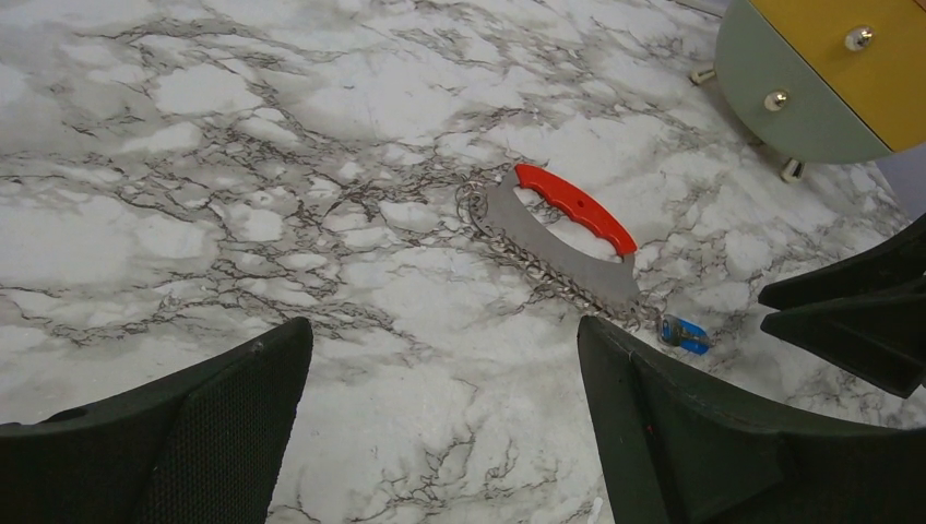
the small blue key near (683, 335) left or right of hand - right
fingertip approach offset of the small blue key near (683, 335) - 10.8 centimetres
